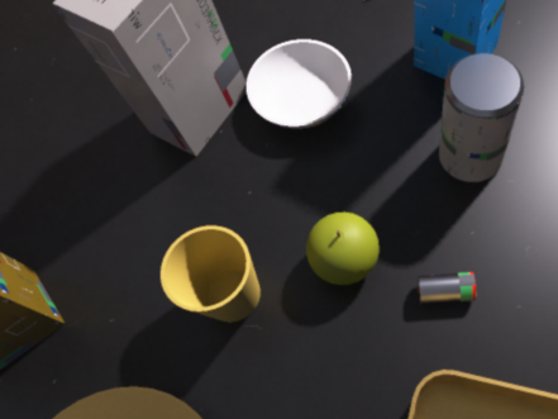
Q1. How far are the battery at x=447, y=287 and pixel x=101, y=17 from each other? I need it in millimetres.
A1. roughly 355 mm

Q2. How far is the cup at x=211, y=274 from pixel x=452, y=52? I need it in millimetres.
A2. roughly 325 mm

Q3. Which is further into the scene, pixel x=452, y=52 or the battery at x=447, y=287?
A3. pixel x=452, y=52

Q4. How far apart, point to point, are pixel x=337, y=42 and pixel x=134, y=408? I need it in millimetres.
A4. roughly 434 mm

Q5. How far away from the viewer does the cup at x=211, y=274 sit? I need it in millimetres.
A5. roughly 554 mm

